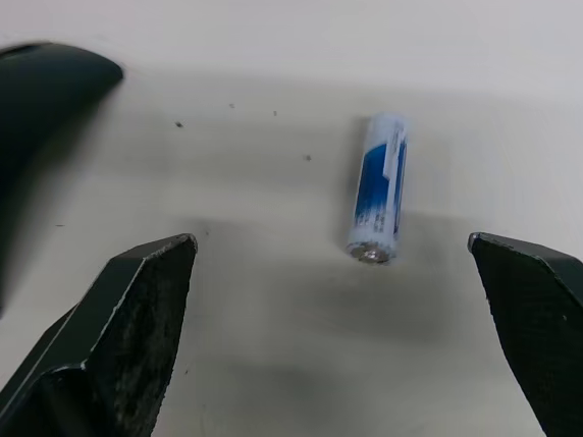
From the camera's viewpoint, the closer of the point at x=162, y=347 and the point at x=277, y=236 is the point at x=162, y=347.
The distance between the lens and the point at x=271, y=97 is 13.5cm.
The real-world distance between the battery seen at x=378, y=200 and the point at x=476, y=230 is approximately 3.0cm.
The camera depth at the battery seen at x=378, y=200 is 10.7cm.
